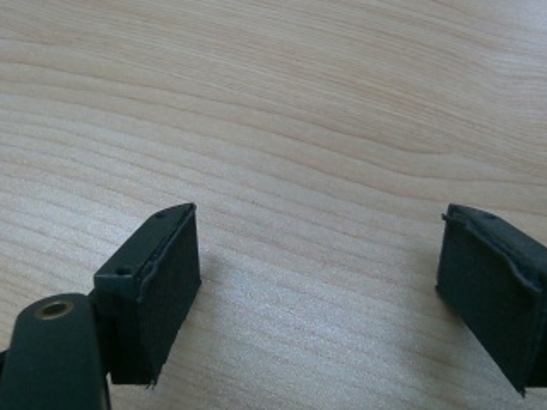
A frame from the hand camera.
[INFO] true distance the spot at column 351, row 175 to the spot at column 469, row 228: 5.0 cm.
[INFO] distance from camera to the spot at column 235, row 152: 12.7 cm.
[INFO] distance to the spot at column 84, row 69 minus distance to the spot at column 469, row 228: 7.5 cm.
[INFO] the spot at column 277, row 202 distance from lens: 11.7 cm.
